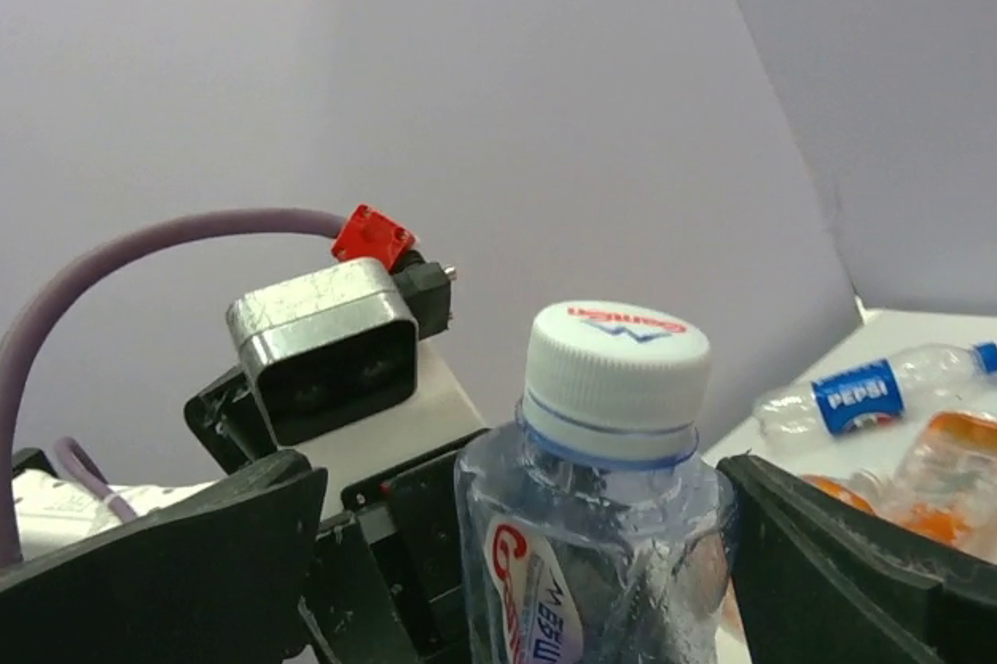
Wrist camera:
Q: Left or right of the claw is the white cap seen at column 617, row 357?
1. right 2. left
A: 1. right
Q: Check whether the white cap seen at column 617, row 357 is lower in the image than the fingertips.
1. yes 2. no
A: 2. no
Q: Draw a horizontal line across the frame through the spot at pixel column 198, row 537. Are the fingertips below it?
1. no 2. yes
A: 1. no
